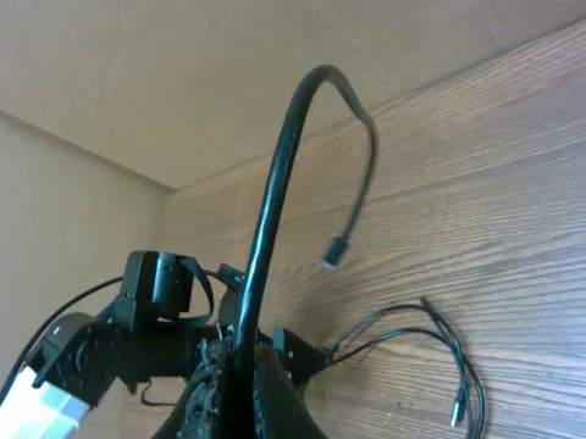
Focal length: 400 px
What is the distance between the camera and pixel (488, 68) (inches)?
21.8 in.
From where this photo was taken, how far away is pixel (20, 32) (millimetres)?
567 mm.
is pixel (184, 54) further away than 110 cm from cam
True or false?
False.
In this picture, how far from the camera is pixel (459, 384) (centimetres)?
45.8 cm.
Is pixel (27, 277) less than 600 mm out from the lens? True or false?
False.
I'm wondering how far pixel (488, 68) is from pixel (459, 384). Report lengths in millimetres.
402 mm.
